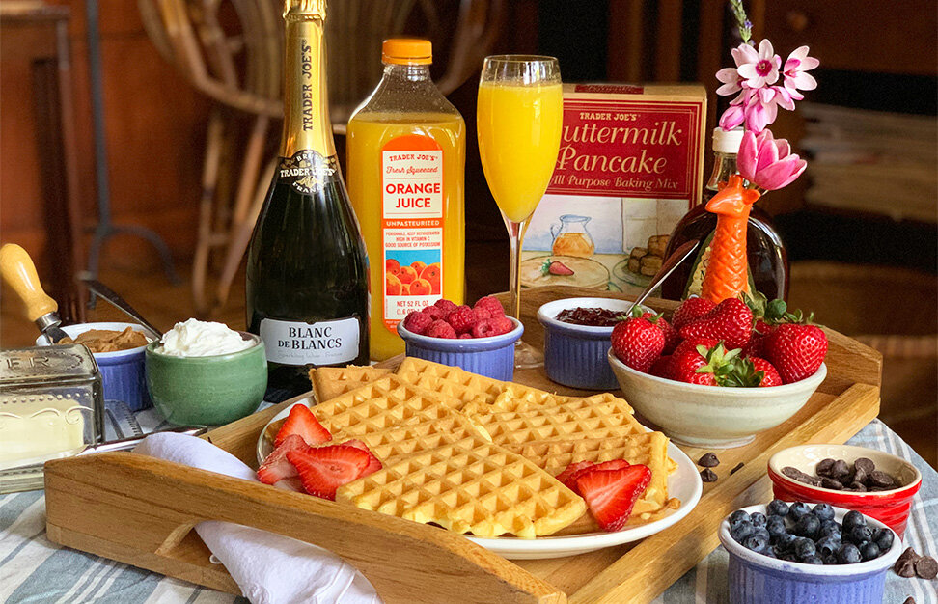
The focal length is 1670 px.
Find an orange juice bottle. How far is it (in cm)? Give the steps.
Location: (407, 189)
Edges: (401, 351), (407, 39)
Size in the image = sqrt((407 - 401)^2 + (351 - 39)^2) = 312 px
Real size: about 24.3 cm
Depth = focal length * real size / size in the image = 1670 * 24.3 / 312 = 130.1 cm
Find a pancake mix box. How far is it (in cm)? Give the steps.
Location: (618, 184)
Edges: (565, 285), (668, 86)
Size in the image = sqrt((668 - 565)^2 + (285 - 86)^2) = 224 px
Real size: about 18.5 cm
Depth = focal length * real size / size in the image = 1670 * 18.5 / 224 = 137.9 cm
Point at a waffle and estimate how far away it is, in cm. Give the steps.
Location: (469, 492)
Edges: (342, 486), (585, 504)
Size in the image = sqrt((585 - 342)^2 + (504 - 486)^2) = 244 px
Real size: about 14.2 cm
Depth = focal length * real size / size in the image = 1670 * 14.2 / 244 = 97.2 cm
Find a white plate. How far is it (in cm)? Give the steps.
Location: (574, 543)
Edges: (258, 462), (682, 516)
Size in the image = sqrt((682 - 258)^2 + (516 - 462)^2) = 427 px
Real size: about 24.1 cm
Depth = focal length * real size / size in the image = 1670 * 24.1 / 427 = 94.3 cm
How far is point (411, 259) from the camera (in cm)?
131.1
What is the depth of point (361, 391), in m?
1.111
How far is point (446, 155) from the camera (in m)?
1.293
